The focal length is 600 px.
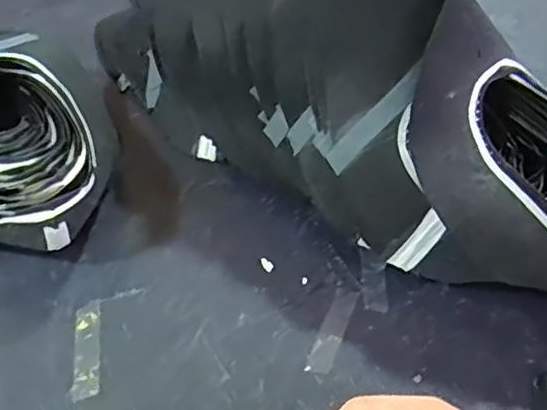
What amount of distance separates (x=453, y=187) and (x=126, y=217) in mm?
246

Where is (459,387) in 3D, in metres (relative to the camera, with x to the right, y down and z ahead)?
(0.116, 0.114, 0.357)

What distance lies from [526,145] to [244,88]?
0.199 m

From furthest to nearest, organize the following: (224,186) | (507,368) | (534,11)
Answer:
(534,11), (224,186), (507,368)

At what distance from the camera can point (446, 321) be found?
1.273ft

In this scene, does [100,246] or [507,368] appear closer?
[507,368]

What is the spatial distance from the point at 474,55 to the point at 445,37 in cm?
2.5

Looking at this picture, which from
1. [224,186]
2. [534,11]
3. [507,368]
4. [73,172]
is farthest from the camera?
[534,11]

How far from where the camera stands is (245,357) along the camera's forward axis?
1.257 feet

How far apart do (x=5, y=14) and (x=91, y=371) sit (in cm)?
41.2

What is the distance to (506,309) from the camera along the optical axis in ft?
1.286

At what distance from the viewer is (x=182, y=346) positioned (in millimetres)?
392

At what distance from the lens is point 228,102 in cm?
43.7

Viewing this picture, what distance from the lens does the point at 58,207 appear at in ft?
1.313

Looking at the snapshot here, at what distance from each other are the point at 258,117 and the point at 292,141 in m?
0.032

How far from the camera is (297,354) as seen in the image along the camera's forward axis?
0.381 m

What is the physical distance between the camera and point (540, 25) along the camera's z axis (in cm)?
59.8

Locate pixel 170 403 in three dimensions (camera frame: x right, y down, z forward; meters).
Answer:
(-0.063, 0.122, 0.367)

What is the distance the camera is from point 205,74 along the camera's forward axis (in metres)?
0.441

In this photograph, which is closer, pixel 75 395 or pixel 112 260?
pixel 75 395

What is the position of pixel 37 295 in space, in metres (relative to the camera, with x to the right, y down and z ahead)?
(-0.161, 0.063, 0.422)

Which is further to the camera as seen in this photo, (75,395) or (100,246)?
(100,246)

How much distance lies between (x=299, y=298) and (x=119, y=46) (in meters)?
0.309
